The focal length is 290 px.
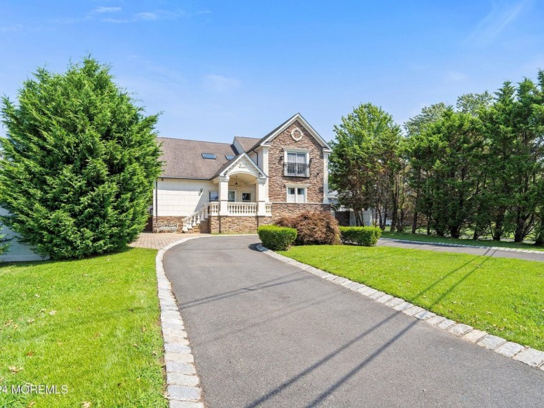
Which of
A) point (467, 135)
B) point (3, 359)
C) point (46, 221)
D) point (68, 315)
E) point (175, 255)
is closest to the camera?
point (3, 359)

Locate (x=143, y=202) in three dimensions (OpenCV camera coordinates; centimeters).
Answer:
(-500, -7, 1159)

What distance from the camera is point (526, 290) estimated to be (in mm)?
6234

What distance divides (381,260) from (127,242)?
31.2 feet

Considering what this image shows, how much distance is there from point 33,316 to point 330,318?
502cm

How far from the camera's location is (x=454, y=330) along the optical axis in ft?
15.0

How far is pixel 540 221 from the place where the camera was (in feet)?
53.3

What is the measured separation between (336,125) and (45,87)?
2790cm

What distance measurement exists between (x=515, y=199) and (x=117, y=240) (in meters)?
20.3

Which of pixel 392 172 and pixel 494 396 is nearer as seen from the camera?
pixel 494 396

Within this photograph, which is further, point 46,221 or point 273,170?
point 273,170

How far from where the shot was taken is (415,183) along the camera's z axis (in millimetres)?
22267

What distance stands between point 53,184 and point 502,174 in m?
22.1

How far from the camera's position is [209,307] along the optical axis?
5692 millimetres

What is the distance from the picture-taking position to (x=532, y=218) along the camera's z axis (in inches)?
660

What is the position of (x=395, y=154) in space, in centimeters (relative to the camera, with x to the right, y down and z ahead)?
(1025, -409, 2424)

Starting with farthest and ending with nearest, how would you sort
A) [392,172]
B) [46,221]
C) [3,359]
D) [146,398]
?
[392,172] → [46,221] → [3,359] → [146,398]

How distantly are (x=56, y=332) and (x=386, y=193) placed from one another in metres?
24.4

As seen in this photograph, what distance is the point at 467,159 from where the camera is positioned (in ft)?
64.2

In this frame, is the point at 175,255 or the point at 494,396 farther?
the point at 175,255

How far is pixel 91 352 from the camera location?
3673 mm

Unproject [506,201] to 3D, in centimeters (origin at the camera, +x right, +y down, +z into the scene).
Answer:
(1356, -15, 1669)

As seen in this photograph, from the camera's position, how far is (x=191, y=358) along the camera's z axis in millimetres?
3727
